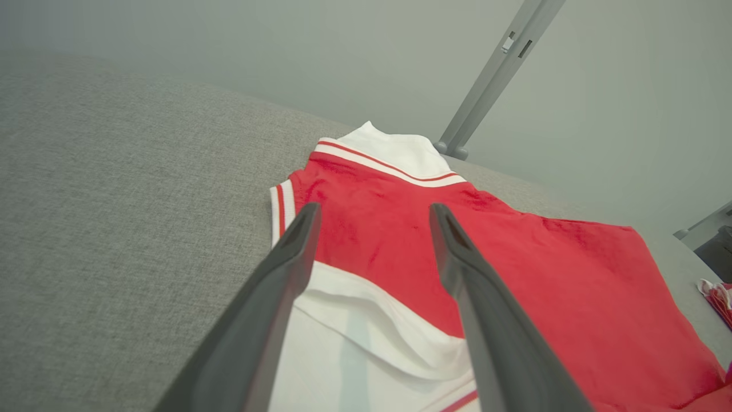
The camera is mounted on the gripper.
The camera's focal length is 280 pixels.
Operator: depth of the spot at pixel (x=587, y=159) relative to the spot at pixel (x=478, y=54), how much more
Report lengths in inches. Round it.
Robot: Around 7 inches, I think.
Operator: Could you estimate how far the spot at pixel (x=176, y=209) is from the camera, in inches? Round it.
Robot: Approximately 7 inches.
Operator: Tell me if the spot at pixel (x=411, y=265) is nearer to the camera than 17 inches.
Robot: yes
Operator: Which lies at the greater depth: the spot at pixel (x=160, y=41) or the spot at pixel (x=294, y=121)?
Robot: It's the spot at pixel (x=160, y=41).
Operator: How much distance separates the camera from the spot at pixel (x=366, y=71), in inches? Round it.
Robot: About 22 inches.
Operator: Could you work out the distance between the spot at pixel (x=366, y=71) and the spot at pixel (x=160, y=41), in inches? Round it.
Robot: Looks like 15 inches.
